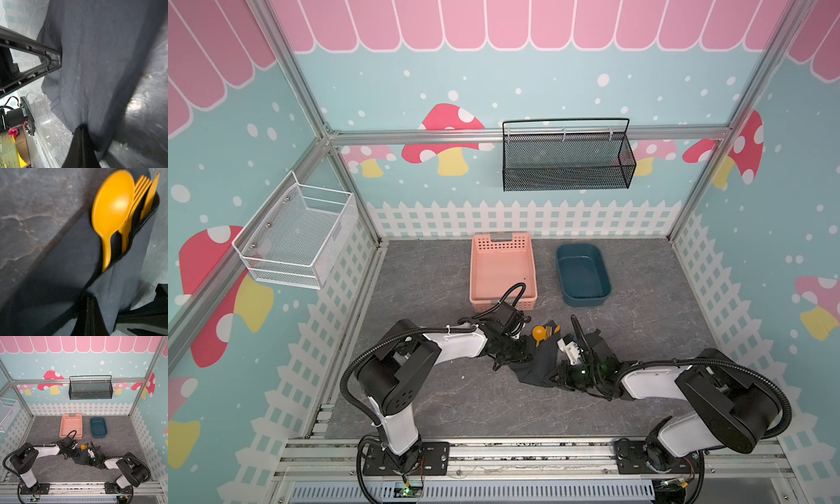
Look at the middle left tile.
Prompt: The fork at column 141, row 187: nearer than 8 centimetres to the end effector's fingertips?
Response: no

Prompt: What lateral and vertical jog brings the TCP onto the line toward the knife at column 151, row 192?
Response: right 6.8 centimetres and up 9.3 centimetres

Prompt: Quick one: lateral offset from the jaws to the spoon at column 111, row 206?
Response: right 1.8 centimetres

Prompt: How far ahead of your fingertips is the knife at column 151, row 192, counting only the way the gripper faces?
Response: 5.2 centimetres

Prompt: up/down in my cam frame to face the spoon at column 111, row 206
Response: up

Prompt: How far forward until the jaws are level with the spoon at column 111, row 206?
Response: 1.7 centimetres

